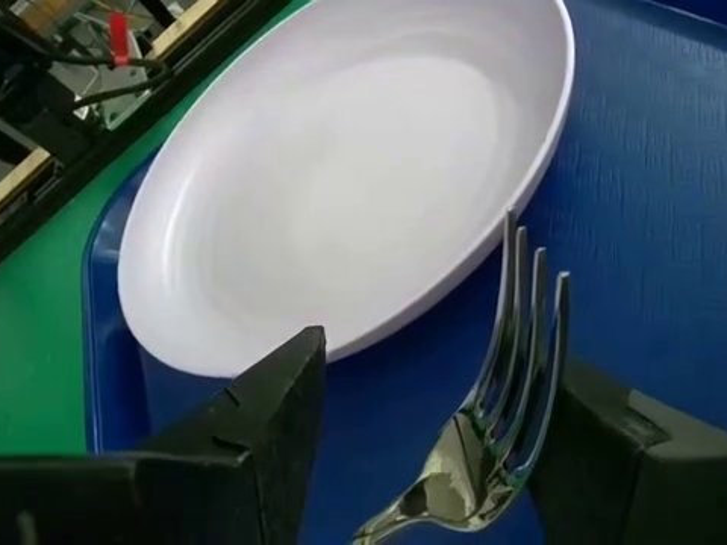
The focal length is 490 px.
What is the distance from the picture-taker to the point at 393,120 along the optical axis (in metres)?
0.258

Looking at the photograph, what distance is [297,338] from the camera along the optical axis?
0.098 meters

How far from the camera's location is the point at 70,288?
0.363 meters

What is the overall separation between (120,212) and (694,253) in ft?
1.088

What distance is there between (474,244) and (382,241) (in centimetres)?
7.2

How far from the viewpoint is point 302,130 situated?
29.4 centimetres

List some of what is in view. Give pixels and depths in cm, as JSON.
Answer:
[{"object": "tray", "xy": [712, 227], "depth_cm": 15.6}, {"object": "plate", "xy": [346, 167], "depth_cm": 25.9}]

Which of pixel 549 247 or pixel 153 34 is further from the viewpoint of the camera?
pixel 153 34

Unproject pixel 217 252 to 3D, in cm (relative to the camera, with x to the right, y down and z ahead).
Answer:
(-8.0, -1.1, 27.3)

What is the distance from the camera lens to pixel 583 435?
72 mm

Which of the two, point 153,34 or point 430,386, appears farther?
point 153,34

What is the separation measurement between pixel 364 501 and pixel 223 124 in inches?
9.63

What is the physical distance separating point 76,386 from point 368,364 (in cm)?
20.6

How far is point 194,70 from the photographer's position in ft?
1.390

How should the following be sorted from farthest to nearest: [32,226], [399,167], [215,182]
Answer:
[32,226]
[215,182]
[399,167]

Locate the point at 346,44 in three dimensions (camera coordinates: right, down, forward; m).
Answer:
(-0.011, -0.141, 0.302)

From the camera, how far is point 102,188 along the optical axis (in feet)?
1.377

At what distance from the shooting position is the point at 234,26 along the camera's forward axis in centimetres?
41.5
